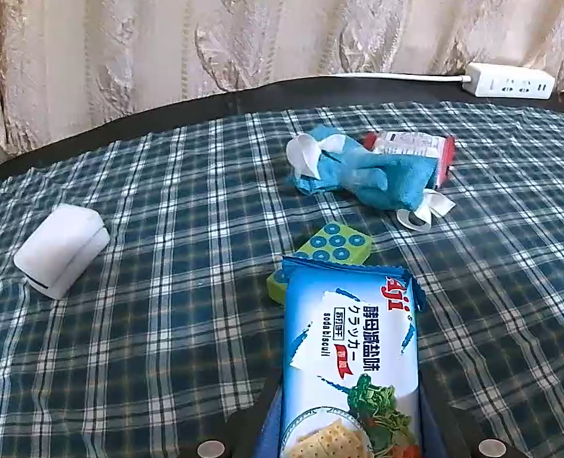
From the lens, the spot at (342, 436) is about 4 inches away.
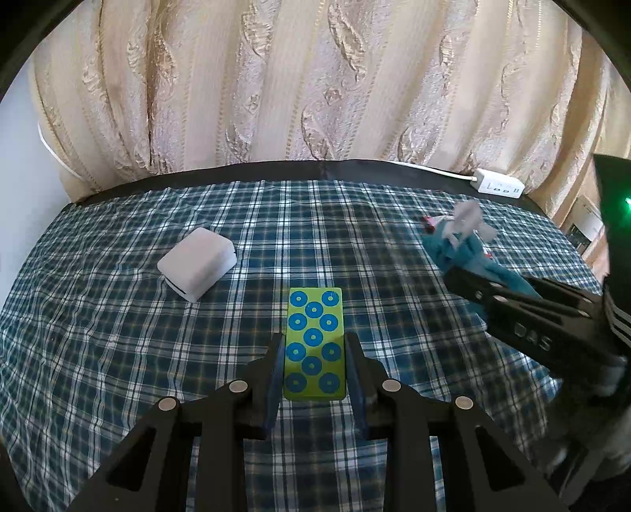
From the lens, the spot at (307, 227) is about 10 inches away.
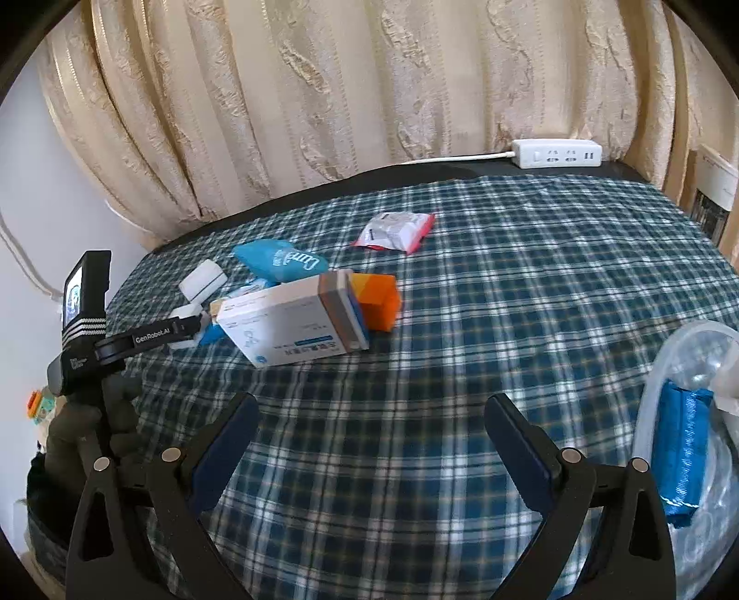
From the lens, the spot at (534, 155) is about 14 inches away.
